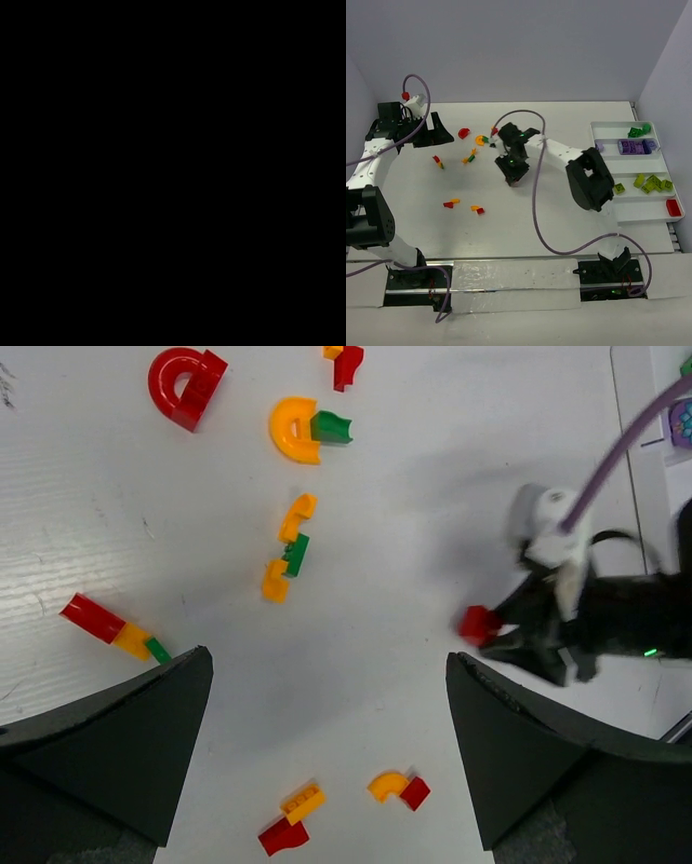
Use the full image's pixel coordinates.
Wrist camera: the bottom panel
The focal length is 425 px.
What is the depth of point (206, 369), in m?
0.28
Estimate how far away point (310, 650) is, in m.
0.34
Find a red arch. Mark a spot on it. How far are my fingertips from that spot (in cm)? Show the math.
Where the fingertips would meet: pixel (328, 658), depth ~ 14.9 cm
Red arch: pixel (186, 386), depth ~ 27.0 cm
Forward = object depth - fingertip depth = 27.0 - 14.9 = 12.1 cm
Right of the fingertips ~ -9.6 cm
Down from the fingertips ~ -16.0 cm
Distance = sqrt(forward**2 + right**2 + down**2) = sqrt(12.1**2 + (-9.6)**2 + (-16.0)**2) = 22.2 cm
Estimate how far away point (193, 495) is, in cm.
29.0
